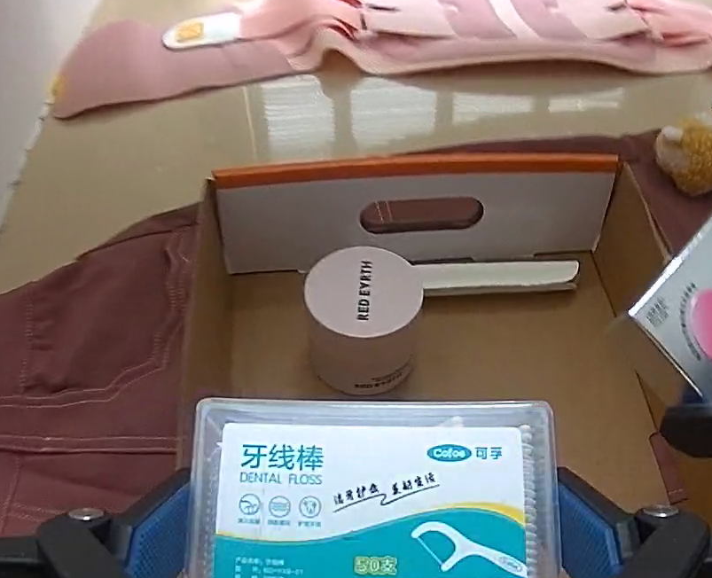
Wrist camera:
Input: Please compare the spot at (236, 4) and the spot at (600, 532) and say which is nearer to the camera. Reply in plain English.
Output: It looks like the spot at (600, 532) is nearer.
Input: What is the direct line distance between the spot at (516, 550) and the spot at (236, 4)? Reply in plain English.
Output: Estimated: 60.3 centimetres.
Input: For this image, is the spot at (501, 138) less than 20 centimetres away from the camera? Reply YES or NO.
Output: NO
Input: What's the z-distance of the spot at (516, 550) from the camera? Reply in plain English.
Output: Roughly 12.3 centimetres.
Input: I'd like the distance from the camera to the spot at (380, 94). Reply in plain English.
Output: 50.0 centimetres.
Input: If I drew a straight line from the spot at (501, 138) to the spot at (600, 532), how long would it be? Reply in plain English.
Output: Around 39.4 centimetres, point to point.
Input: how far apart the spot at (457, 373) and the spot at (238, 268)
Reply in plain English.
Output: Best guess: 13.4 centimetres.
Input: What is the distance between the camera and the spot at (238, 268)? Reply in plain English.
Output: I'd estimate 36.9 centimetres.
